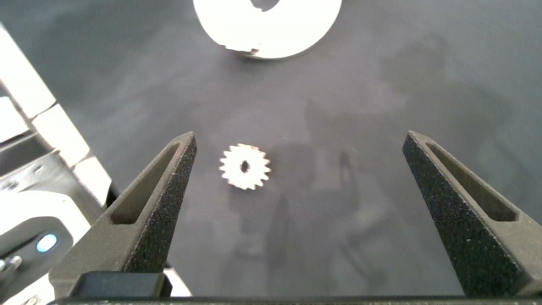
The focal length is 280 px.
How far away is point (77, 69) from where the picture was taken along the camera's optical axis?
0.298 meters

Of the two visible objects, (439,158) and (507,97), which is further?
(507,97)

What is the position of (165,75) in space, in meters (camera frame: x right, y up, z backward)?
(-0.115, 0.081, -0.289)

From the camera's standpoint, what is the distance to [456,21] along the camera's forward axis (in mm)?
261

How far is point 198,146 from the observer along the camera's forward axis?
0.286 meters

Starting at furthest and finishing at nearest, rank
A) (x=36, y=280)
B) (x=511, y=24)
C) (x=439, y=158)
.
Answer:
(x=36, y=280) → (x=511, y=24) → (x=439, y=158)

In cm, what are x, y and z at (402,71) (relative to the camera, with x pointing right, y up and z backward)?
(12.4, 7.9, -26.6)

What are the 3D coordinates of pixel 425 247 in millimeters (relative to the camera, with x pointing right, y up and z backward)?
(148, -93, -268)

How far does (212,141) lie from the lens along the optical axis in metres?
0.285

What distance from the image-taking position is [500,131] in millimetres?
259

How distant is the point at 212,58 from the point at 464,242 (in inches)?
10.50

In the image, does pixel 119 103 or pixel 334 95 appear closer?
pixel 334 95

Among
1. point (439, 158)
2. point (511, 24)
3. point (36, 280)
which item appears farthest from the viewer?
point (36, 280)

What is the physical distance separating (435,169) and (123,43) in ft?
1.045

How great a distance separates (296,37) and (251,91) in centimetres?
6.9

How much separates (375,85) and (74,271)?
0.269 metres

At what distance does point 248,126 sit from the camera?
28.2 centimetres

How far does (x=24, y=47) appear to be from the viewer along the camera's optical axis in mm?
303

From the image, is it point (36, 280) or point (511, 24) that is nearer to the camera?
point (511, 24)

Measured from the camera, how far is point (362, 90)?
0.271 m

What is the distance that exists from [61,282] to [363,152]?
0.251 m

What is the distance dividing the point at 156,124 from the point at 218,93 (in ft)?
0.244

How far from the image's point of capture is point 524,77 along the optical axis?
25.6 cm
